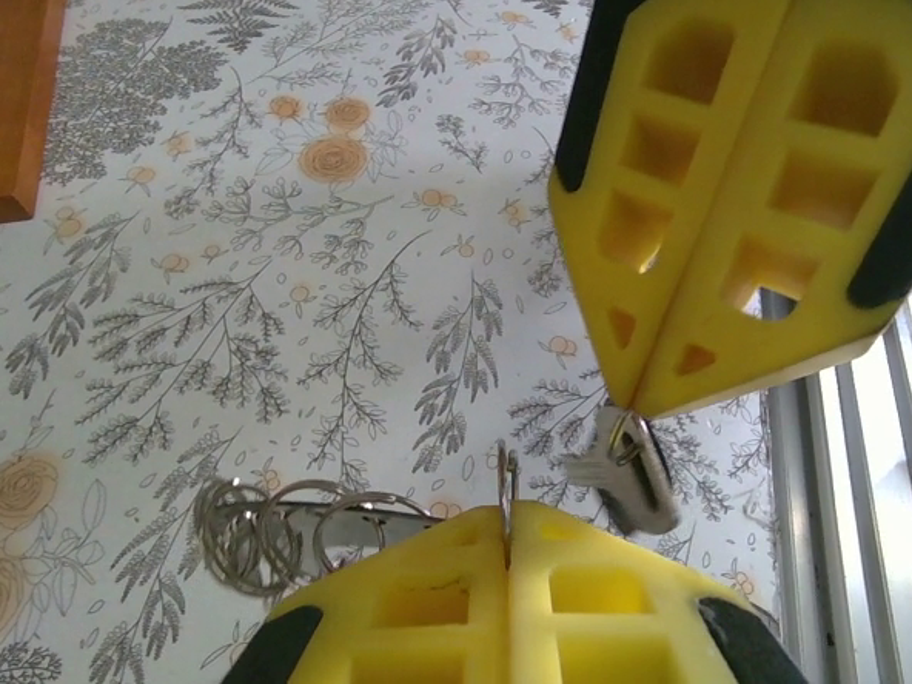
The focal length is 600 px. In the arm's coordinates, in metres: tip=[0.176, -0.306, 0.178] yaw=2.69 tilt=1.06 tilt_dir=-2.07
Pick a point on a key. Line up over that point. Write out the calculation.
Key: at (620, 476)
Spot straight below the gripper: (476, 649)
Gap right in the image: about 0.021 m
Gap up in the image: about 0.012 m
Image right, in the arm's axes = (cos(yaw), sin(yaw)) = (cos(2.69), sin(2.69)) = (-0.900, 0.436)
Image up, in the arm's axes = (-sin(yaw), cos(yaw)) = (-0.436, -0.900)
Move = gap right * image right + gap up * image up = 0.021 * (-0.900, 0.436) + 0.012 * (-0.436, -0.900) = (-0.024, -0.002) m
Target = tip + move = (0.176, -0.306) + (-0.024, -0.002) = (0.152, -0.308) m
Distance to move = sqrt((-0.024)^2 + (-0.002)^2) = 0.024 m
Lined up to begin with (within 0.02 m)? 0.024 >= 0.02, so no
